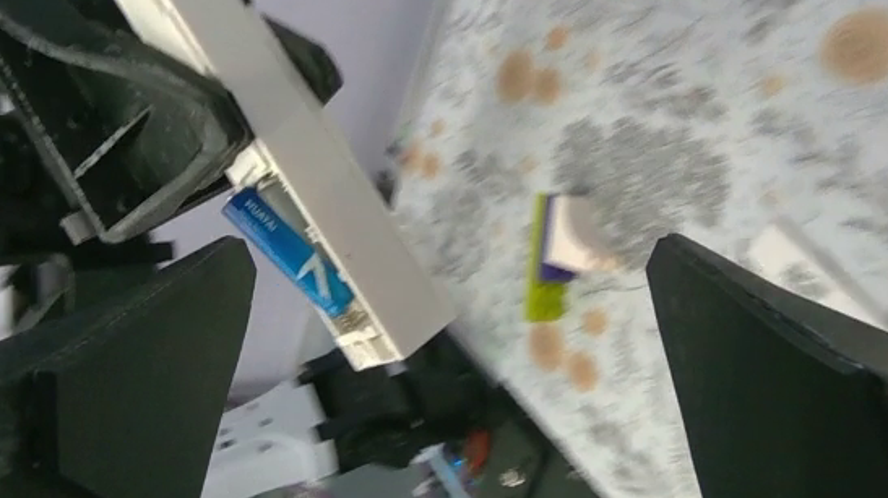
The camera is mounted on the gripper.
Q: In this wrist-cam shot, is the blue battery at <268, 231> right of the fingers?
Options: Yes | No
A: No
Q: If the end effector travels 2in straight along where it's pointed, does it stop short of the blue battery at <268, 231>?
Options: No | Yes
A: No
